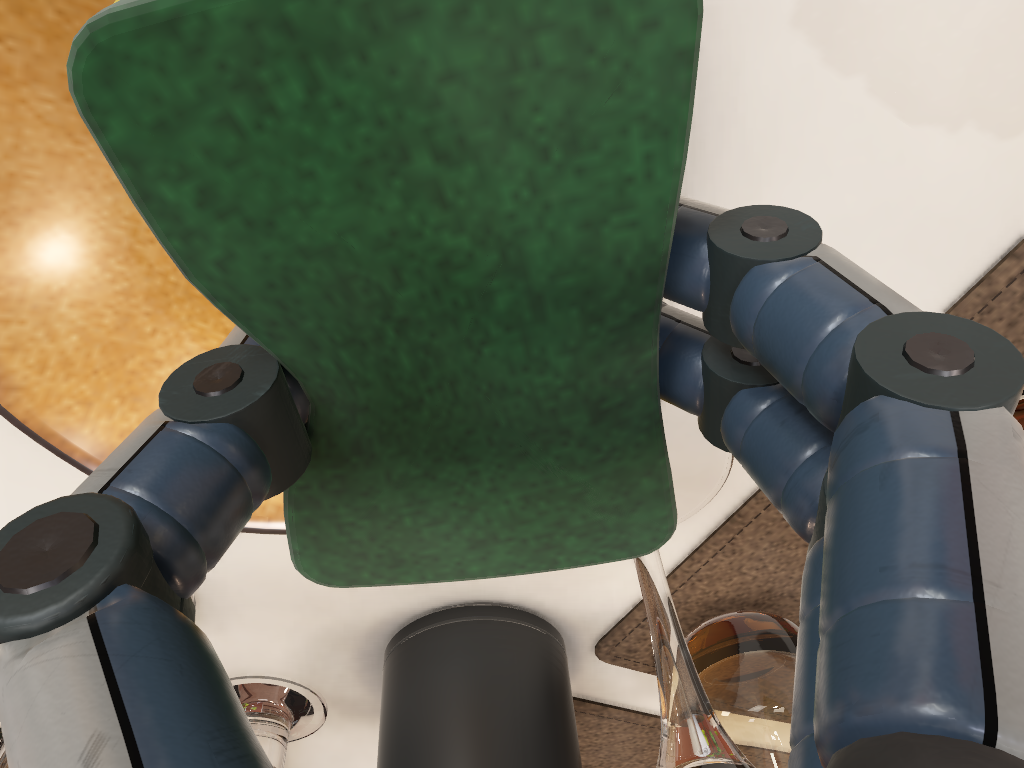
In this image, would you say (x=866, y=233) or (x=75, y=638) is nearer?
(x=75, y=638)

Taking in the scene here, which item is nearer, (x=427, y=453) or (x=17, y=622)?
(x=17, y=622)

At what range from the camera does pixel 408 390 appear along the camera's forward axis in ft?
0.343

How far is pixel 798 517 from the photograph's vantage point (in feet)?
0.303

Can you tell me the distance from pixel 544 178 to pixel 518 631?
243 mm

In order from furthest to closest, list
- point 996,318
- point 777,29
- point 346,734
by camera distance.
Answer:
point 346,734 → point 996,318 → point 777,29

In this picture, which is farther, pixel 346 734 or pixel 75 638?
pixel 346 734

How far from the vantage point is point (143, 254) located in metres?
0.191

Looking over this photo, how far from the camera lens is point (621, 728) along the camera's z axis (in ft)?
1.224

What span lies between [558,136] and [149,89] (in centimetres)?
4.2

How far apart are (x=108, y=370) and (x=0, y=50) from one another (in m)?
0.082

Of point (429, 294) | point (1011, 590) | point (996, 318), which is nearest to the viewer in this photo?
point (1011, 590)

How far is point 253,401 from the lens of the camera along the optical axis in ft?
0.309

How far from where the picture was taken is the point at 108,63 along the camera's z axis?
7.6 cm

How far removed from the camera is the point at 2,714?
0.224 feet

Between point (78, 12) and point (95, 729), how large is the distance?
0.454 ft

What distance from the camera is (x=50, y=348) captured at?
7.60 inches

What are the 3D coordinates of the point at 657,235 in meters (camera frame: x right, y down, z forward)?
(0.017, -0.018, 0.092)

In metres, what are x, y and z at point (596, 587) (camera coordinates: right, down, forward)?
(0.033, 0.080, 0.304)

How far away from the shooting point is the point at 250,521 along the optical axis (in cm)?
22.5

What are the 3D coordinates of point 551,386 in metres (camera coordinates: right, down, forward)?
(0.005, 0.000, 0.104)

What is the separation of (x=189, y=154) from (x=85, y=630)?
0.049m
